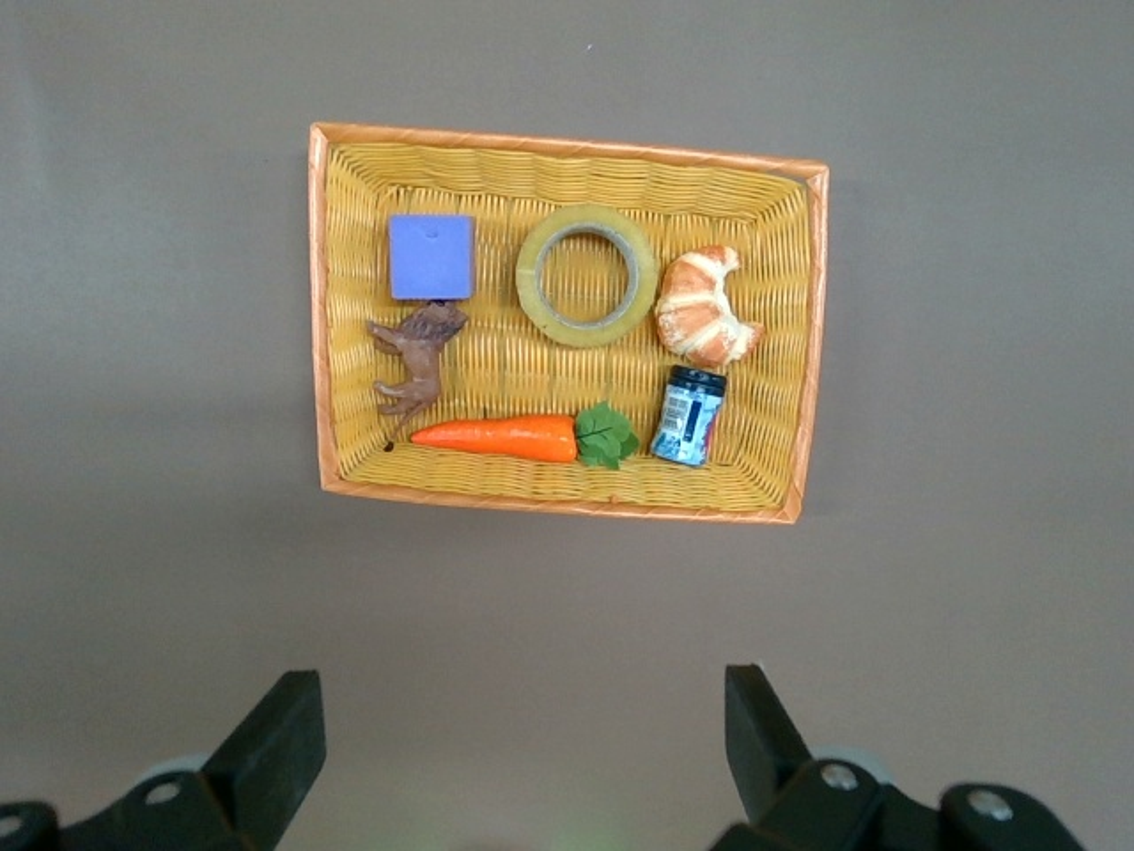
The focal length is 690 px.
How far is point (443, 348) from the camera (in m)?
0.590
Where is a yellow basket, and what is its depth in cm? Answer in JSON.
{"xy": [762, 204], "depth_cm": 55.5}
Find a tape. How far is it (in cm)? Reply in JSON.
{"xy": [596, 220], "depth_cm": 54.9}
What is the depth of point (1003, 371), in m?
0.607
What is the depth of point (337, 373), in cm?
54.2
